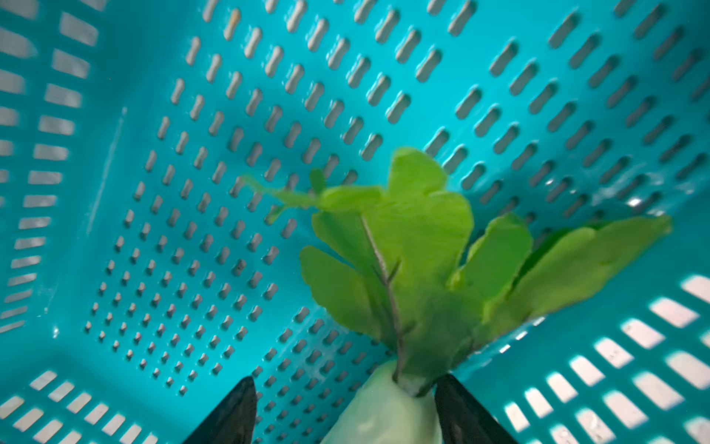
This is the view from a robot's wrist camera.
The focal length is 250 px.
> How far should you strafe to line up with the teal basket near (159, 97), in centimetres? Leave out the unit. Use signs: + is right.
-7.5
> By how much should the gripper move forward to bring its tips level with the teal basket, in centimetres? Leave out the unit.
5.6
